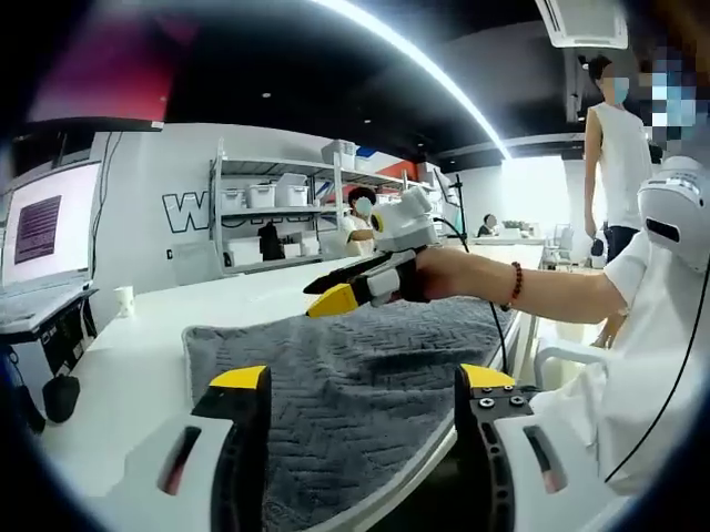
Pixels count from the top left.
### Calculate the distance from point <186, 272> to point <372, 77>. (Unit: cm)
approx. 295.2 cm

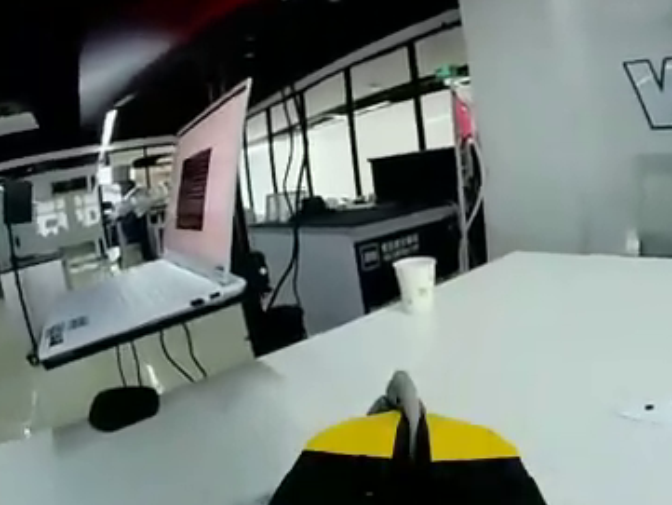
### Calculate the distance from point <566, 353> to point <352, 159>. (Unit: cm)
approx. 440.0 cm

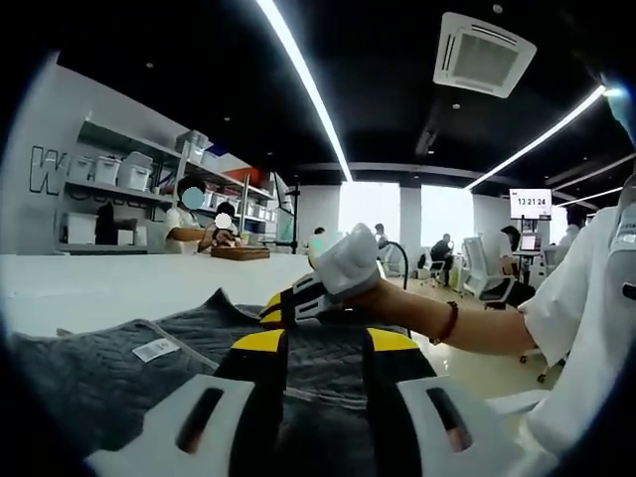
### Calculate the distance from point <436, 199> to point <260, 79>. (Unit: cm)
approx. 540.2 cm

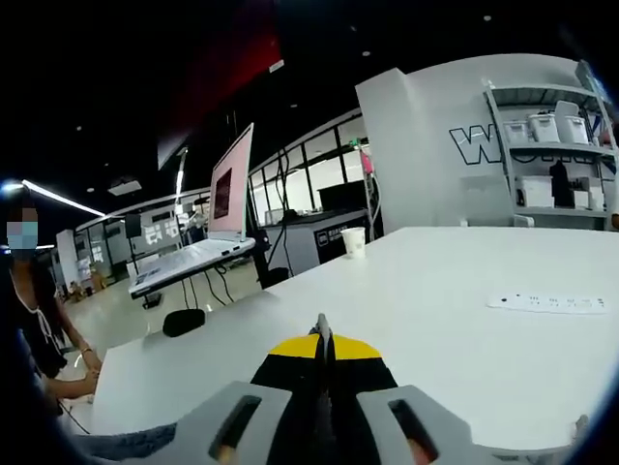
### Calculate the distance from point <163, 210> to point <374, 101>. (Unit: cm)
approx. 621.9 cm

